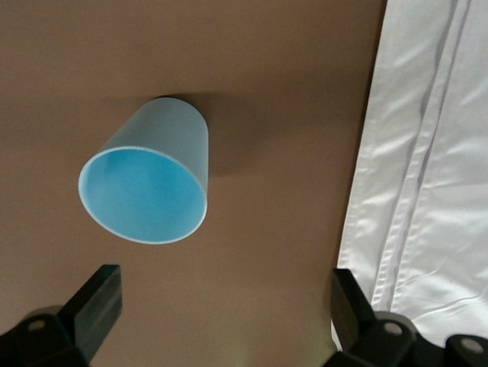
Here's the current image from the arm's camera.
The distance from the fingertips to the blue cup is 123 mm.
